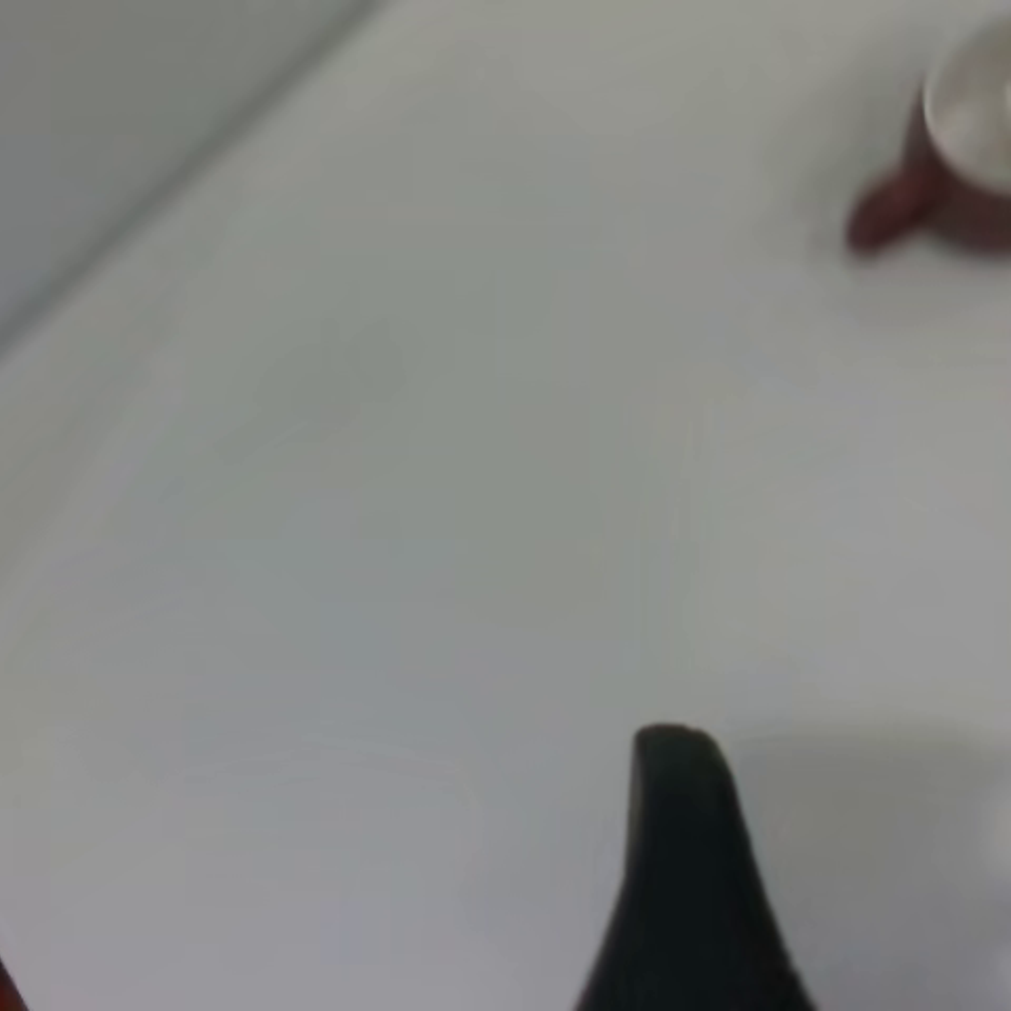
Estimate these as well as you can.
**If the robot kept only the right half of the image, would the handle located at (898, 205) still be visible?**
yes

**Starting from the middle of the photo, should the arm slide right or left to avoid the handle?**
left

